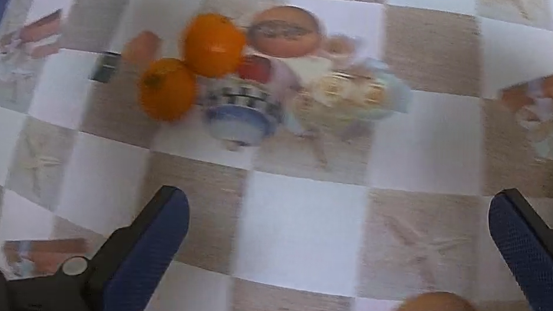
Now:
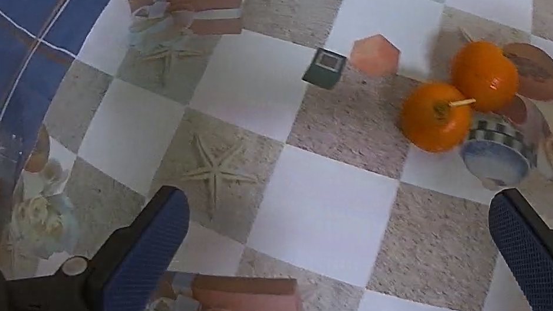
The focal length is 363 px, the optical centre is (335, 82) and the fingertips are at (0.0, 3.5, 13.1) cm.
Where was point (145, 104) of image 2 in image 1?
[4, 119]
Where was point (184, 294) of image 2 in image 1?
[25, 257]
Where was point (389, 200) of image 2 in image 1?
[143, 167]
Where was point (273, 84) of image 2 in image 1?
[72, 87]
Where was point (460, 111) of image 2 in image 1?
[171, 80]
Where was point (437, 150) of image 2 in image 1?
[172, 119]
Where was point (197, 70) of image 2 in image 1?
[32, 86]
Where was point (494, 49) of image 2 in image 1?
[214, 17]
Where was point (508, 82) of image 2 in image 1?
[233, 46]
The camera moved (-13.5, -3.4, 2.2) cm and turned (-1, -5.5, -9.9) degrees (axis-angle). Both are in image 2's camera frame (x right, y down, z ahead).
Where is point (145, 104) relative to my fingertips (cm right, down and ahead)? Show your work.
In image 1: (4, 119)
Lens distortion: too large to triangulate
Depth ≈ 21.1 cm
Right of the camera ≈ -12.3 cm
Down from the camera ≈ 1.4 cm
Offset = (right, down, depth) − fingertips = (-12.3, 1.4, 21.1) − (0.0, 3.5, 13.1) = (-12.3, -2.1, 8.0) cm
If I closed now, would that point be between the fingertips? no
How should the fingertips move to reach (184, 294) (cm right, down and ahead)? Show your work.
In image 1: (25, 257)
Lens distortion: too large to triangulate
Depth ≈ 16.1 cm
Right of the camera ≈ -8.3 cm
Down from the camera ≈ 11.6 cm
Offset = (right, down, depth) − fingertips = (-8.3, 11.6, 16.1) − (0.0, 3.5, 13.1) = (-8.3, 8.1, 3.0) cm
If I closed now, would that point be between the fingertips? no
